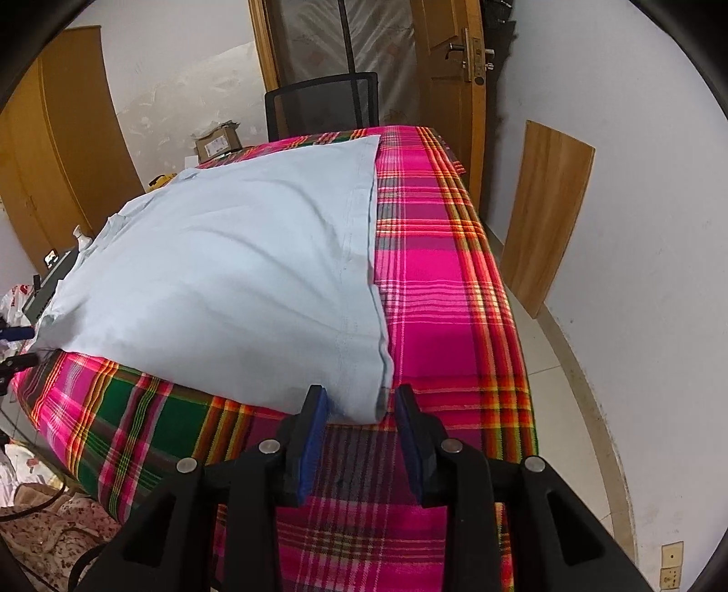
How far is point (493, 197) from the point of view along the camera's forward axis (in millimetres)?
1102

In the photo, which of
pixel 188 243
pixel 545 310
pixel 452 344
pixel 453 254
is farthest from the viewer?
pixel 545 310

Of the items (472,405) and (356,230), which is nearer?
(472,405)

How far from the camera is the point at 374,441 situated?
0.116 meters

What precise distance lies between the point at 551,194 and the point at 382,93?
120.2 cm

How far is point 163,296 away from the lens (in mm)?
203

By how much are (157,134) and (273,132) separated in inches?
35.77

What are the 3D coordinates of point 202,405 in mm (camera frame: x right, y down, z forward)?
(-91, 48, 137)

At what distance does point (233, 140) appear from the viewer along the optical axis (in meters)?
1.106

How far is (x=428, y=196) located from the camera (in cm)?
26.3

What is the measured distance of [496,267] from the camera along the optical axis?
0.186 m

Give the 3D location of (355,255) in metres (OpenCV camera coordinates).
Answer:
(-0.005, -0.047, 0.202)

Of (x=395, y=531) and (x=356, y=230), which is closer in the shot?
(x=395, y=531)

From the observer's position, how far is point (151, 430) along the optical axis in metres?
0.125

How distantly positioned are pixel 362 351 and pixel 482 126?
0.794m

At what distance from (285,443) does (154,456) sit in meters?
0.108

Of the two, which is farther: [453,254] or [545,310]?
[545,310]

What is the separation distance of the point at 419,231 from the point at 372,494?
0.193 m

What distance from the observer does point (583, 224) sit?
59.3 cm

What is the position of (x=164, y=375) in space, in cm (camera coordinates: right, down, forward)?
(-13.1, 3.7, 15.0)

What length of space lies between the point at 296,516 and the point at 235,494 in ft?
0.176

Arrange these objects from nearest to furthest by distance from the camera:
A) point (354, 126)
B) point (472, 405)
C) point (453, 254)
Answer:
point (472, 405)
point (453, 254)
point (354, 126)

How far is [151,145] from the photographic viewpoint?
1027mm
